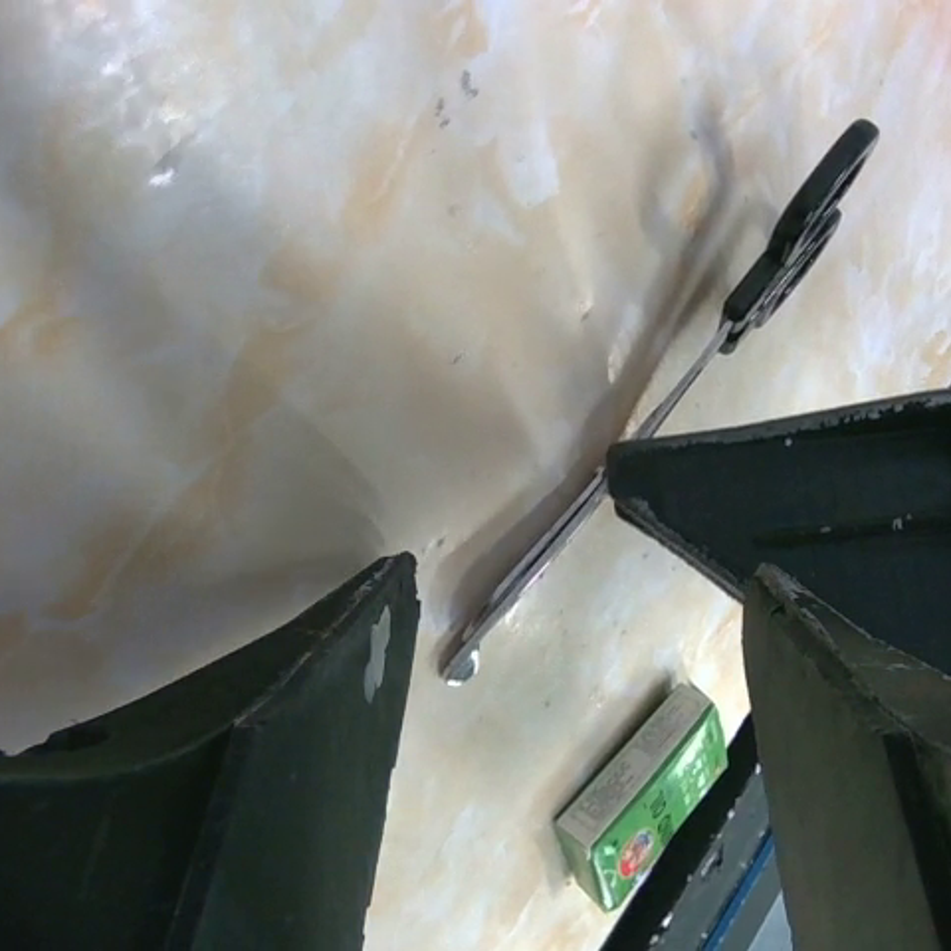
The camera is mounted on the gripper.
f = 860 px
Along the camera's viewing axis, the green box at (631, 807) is 23.5 centimetres out.
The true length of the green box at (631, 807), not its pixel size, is 6.1 centimetres.
